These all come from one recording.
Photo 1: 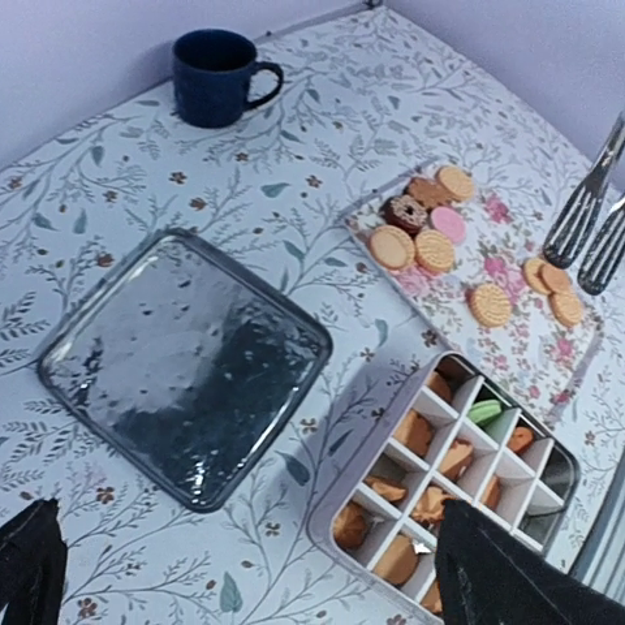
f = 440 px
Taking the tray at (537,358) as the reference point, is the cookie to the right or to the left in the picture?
left

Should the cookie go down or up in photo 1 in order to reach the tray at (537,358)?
down

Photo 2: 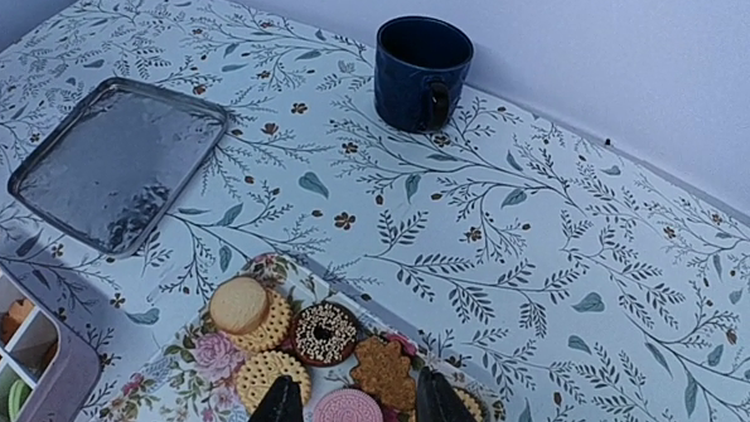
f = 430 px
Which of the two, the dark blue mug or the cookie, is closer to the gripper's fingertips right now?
the cookie

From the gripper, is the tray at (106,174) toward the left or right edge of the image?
left

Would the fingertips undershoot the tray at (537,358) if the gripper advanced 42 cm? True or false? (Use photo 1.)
false

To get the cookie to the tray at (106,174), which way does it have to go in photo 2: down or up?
up

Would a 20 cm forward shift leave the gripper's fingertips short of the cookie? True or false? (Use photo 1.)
true

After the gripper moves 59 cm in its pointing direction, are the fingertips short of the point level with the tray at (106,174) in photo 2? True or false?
false

